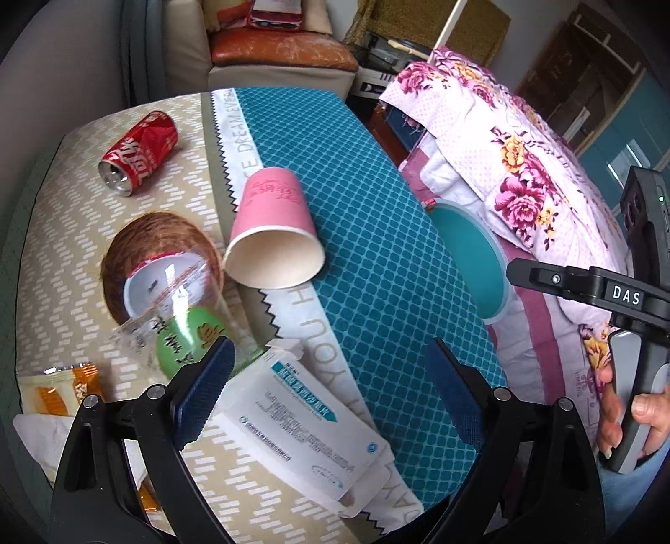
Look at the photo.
Give me the range from the camera to the spot at pixel <474, 123>. (Unit: centimetres)
Approximately 46.4 cm.
Find the distance between the spot at pixel <310, 333> and the tipped pink paper cup near <272, 234>. (Unit: centimetres)
My estimate is 8.5 cm.
Seen from the camera, which is farther off, the white medicine box near <305, 423> or the floral quilt near <523, 167>?
Probably the floral quilt.
